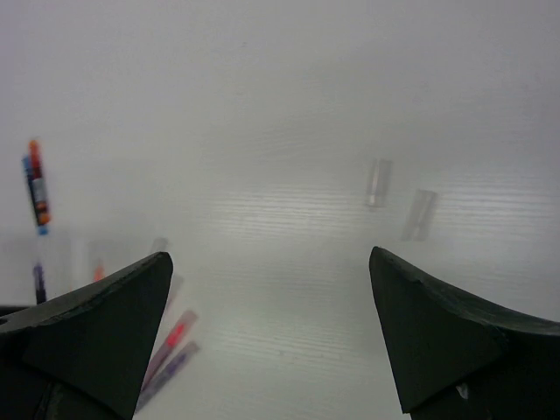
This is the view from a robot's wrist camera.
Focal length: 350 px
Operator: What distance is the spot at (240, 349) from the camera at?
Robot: 32.1 centimetres
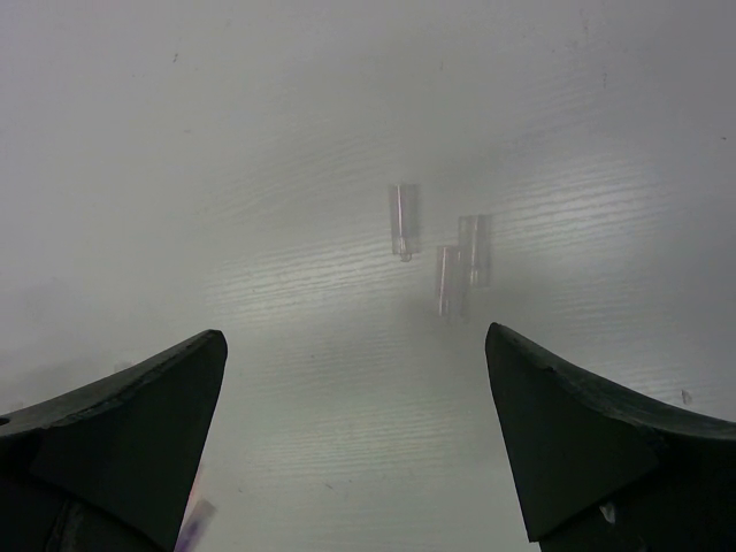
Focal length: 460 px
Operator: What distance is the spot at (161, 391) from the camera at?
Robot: 10.4 centimetres
